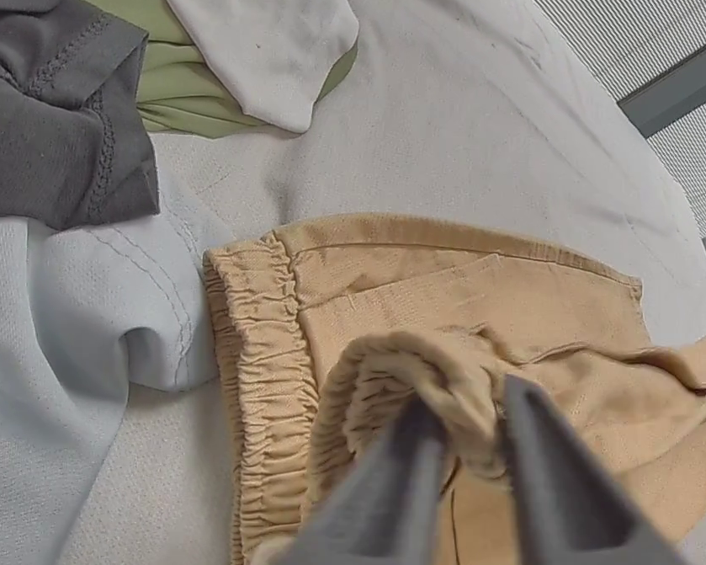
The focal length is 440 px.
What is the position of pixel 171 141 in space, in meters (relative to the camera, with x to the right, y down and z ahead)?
(-0.080, -0.056, 0.180)

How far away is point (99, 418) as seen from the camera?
0.420 feet

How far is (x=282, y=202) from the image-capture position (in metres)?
0.21

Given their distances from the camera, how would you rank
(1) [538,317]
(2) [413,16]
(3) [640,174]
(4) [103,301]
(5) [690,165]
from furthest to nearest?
(5) [690,165] > (3) [640,174] > (2) [413,16] > (1) [538,317] > (4) [103,301]

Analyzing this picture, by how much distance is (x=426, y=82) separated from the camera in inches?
12.83

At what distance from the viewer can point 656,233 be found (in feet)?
2.15

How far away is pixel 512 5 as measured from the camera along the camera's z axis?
2.190 ft

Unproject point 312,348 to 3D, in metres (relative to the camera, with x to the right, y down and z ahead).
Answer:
(-0.015, 0.024, 0.166)

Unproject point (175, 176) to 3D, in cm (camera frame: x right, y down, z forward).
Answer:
(-7.2, -3.9, 17.0)

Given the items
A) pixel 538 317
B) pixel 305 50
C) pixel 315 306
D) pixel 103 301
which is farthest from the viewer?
pixel 538 317

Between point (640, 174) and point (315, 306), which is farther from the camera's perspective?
point (640, 174)

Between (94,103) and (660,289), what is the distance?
26.56 inches

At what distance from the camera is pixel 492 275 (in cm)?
27.2

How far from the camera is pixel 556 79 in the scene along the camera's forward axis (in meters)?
0.62

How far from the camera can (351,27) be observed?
9.92 inches

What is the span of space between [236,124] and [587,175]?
0.47 metres

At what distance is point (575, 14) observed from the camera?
94.3 cm

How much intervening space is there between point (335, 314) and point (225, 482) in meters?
0.07

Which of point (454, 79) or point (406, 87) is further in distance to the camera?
point (454, 79)

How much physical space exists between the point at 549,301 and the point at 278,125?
0.23 meters

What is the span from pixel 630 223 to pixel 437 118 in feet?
1.37

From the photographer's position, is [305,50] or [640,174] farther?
[640,174]

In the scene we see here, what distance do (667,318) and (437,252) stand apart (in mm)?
463
